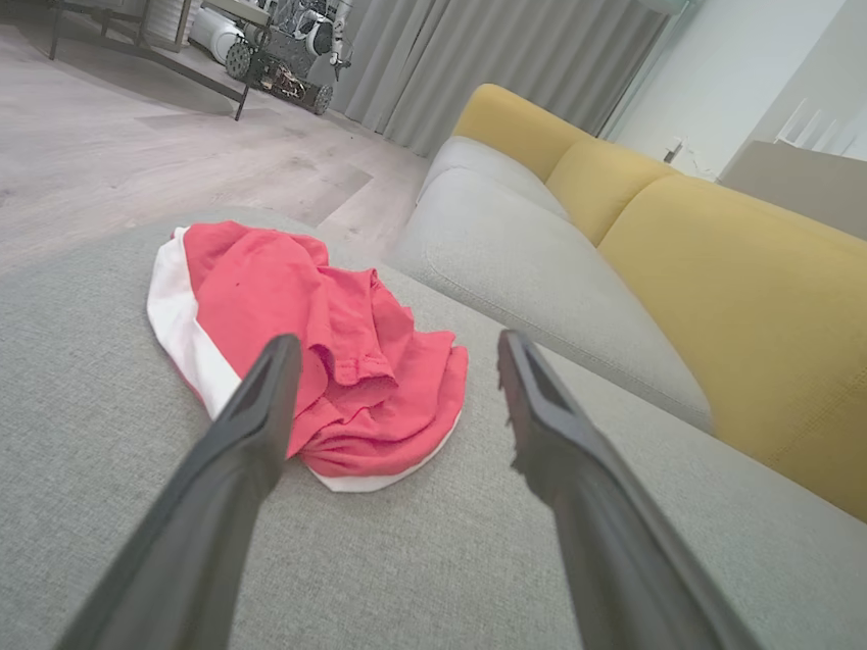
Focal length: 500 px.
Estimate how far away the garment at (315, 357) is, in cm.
32.5
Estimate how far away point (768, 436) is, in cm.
74.0
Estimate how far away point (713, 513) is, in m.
0.39
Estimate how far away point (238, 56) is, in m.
3.03
